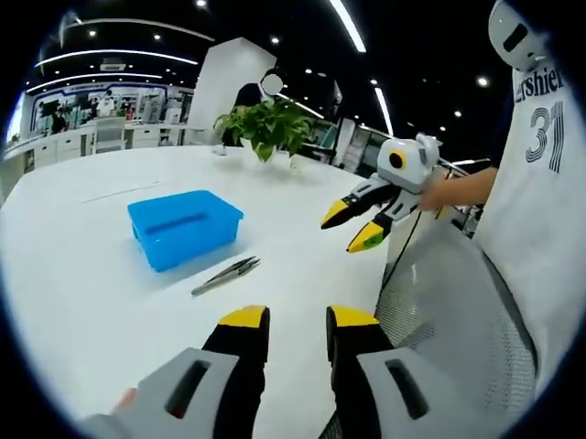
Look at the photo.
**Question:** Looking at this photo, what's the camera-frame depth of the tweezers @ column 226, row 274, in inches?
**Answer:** Maybe 9.5 in.

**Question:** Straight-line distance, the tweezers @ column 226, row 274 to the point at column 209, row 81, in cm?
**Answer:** Roughly 366.6 cm in a straight line.

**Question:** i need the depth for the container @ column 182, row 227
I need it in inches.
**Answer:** Estimated at 12.0 in.

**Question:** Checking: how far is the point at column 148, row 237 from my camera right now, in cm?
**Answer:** About 24.7 cm from the camera.

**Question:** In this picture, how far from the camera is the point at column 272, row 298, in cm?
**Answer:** Its depth is about 23.5 cm.

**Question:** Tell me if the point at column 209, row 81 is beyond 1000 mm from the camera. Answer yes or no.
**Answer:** Yes.

